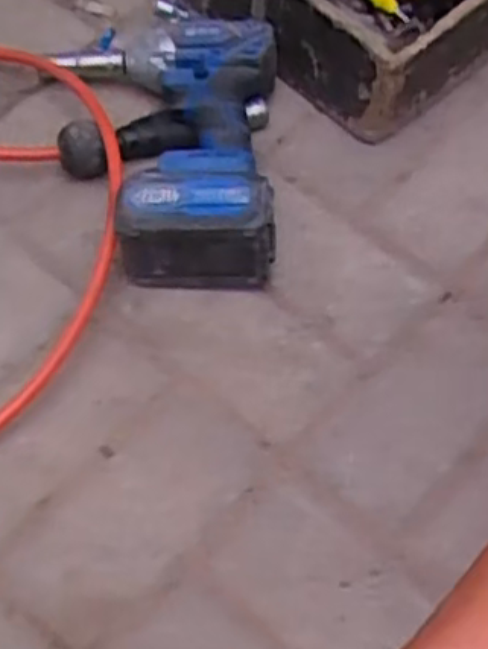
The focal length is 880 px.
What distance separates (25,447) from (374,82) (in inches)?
15.11

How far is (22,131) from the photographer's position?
767 mm

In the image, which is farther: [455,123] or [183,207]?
[455,123]

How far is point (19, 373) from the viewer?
0.65 m

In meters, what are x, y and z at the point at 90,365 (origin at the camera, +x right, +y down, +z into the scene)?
(-0.113, 0.031, 0.653)

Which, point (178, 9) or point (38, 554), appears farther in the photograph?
point (178, 9)

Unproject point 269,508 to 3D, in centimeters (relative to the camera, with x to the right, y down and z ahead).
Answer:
(1.8, 12.7, 60.3)

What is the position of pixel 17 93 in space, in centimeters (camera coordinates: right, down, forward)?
(-19.1, -19.4, 76.4)

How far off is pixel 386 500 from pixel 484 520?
0.223 ft

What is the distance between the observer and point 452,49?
0.73 metres

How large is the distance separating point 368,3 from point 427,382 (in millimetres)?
341

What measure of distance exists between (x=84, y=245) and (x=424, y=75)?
1.010ft

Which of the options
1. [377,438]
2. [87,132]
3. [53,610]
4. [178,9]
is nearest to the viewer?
[53,610]

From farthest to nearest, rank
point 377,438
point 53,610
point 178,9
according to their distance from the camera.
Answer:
1. point 178,9
2. point 377,438
3. point 53,610

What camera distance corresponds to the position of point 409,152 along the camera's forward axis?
2.464 ft

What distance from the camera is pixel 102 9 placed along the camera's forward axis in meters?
0.83

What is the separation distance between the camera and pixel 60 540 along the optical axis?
1.920 feet

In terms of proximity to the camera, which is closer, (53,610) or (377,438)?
(53,610)

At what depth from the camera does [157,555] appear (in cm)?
58.6

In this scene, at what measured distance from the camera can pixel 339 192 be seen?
2.424 feet

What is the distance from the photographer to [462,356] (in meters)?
0.67

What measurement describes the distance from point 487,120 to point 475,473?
322 millimetres

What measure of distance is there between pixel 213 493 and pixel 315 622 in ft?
0.36
